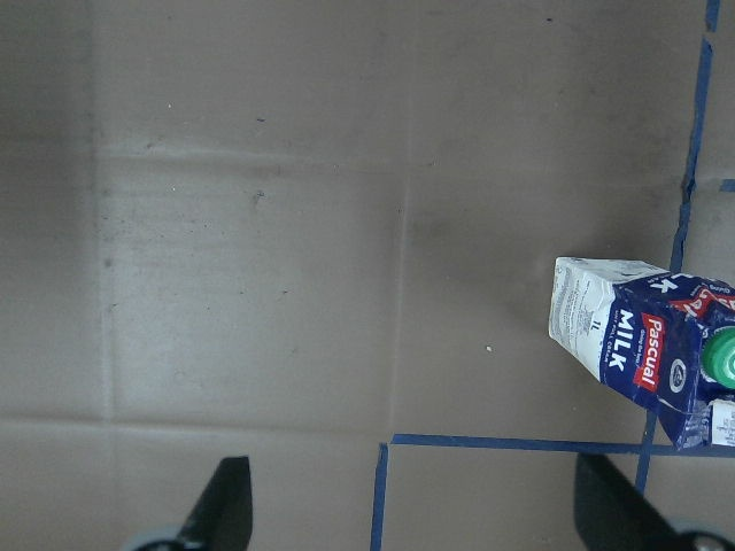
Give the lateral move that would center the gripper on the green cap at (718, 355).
163 millimeters to the right
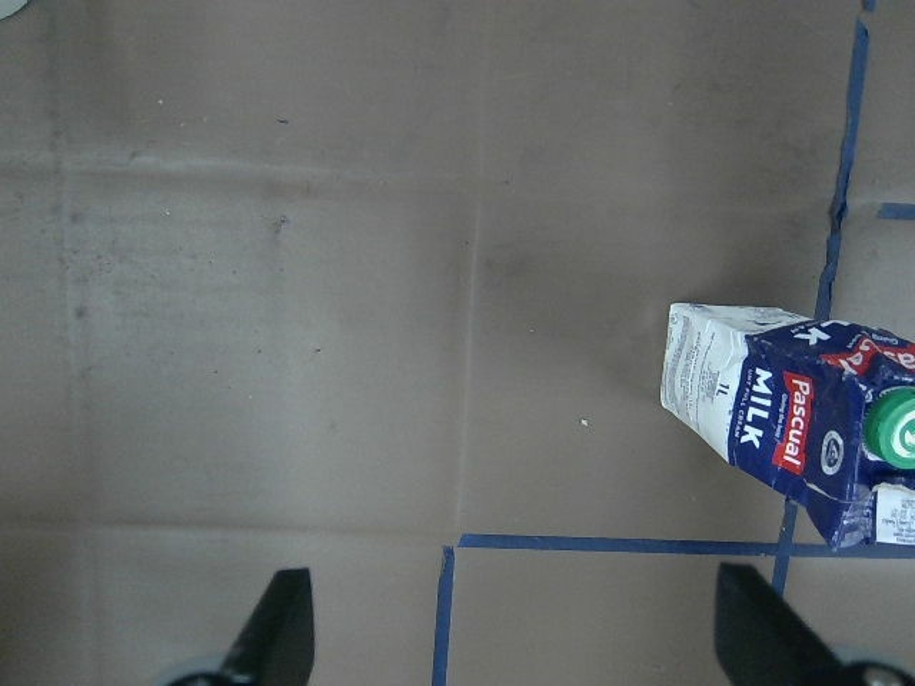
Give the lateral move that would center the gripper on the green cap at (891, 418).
152 millimeters to the right
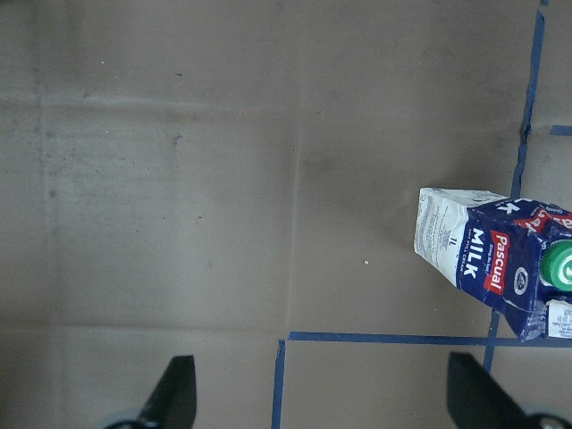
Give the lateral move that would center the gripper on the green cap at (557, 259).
152 millimeters to the right
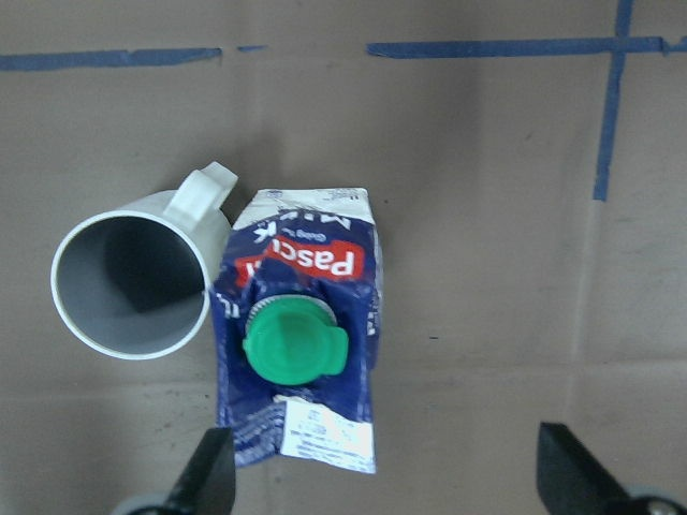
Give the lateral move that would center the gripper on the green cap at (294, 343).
29 millimeters to the left
